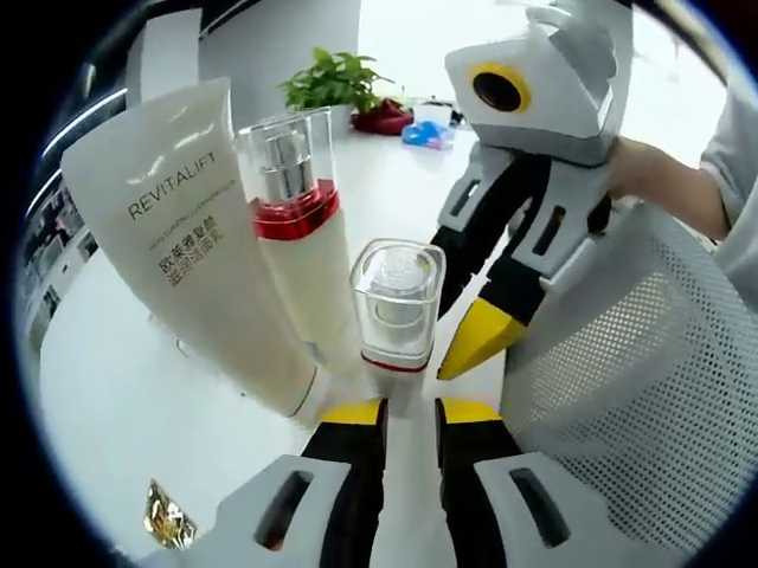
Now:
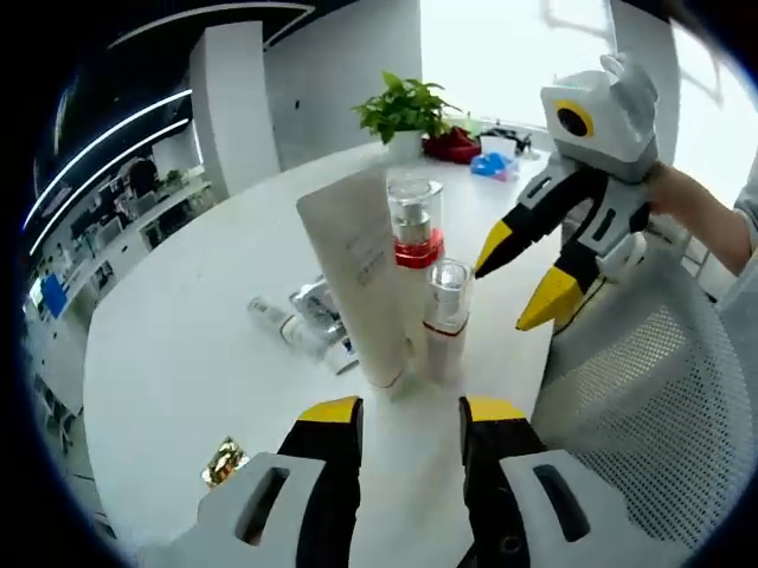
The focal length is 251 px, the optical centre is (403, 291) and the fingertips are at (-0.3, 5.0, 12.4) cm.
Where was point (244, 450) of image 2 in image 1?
[169, 495]
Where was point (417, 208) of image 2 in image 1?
[290, 143]
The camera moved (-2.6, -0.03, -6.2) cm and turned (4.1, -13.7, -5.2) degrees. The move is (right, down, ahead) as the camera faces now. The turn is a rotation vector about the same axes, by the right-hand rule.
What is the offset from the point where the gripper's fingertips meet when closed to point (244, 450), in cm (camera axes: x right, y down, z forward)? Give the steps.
Match in image 1: (169, 495)
Lens distortion: too large to triangulate
Depth ≈ 16.8 cm
Right of the camera ≈ -15.3 cm
Down from the camera ≈ 15.2 cm
Offset = (right, down, depth) − fingertips = (-15.3, 15.2, 16.8) − (-0.3, 5.0, 12.4) = (-15.0, 10.2, 4.4) cm
If I closed now, would that point be between the fingertips? no
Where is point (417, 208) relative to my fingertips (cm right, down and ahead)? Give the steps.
Match in image 1: (290, 143)
Lens distortion: too large to triangulate
Depth ≈ 14.4 cm
Right of the camera = (x − centre x) × depth ÷ focal length = (417 − 403) × 14.4 ÷ 251 = 0.8 cm
Down from the camera = (y − centre y) × depth ÷ focal length = (208 − 291) × 14.4 ÷ 251 = -4.8 cm
Offset = (right, down, depth) − fingertips = (0.8, -4.8, 14.4) − (-0.3, 5.0, 12.4) = (1.1, -9.8, 2.0) cm
If I closed now, would that point be between the fingertips? no
